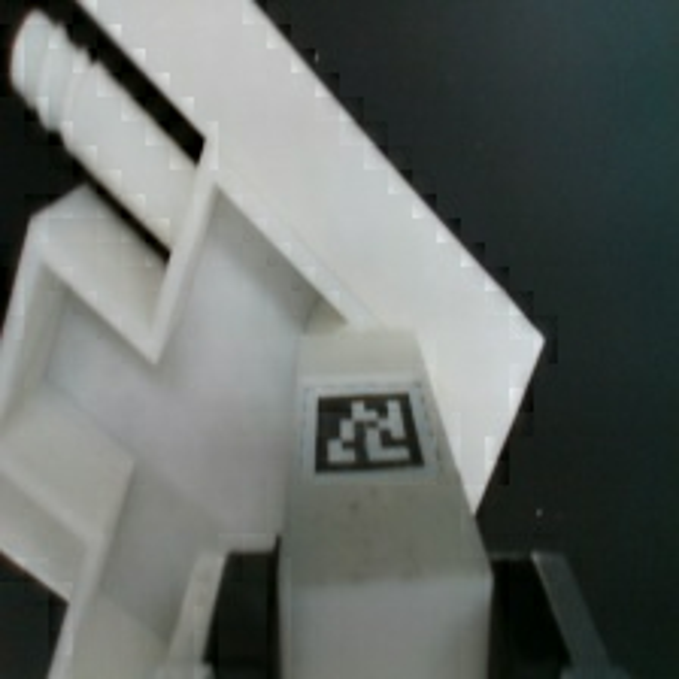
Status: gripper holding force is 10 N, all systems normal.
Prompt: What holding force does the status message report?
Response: The reported holding force is 10 N.

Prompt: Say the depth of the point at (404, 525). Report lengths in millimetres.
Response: 71

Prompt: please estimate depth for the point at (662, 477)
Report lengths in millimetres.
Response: 173

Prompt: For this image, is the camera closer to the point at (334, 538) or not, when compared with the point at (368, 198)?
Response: Yes.

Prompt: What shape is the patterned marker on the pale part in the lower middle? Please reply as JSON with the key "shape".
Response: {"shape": "square"}

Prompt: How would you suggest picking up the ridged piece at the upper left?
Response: Grip gently around its sides.

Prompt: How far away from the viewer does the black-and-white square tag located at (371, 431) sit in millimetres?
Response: 84

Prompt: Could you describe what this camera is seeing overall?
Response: A pale gripper part reaches up from the bottom of the view toward a white, angular structure with walled compartments. A ridged white cylindrical piece sticks out at the upper left, and the background is very dark. The picture is somewhat blurry.

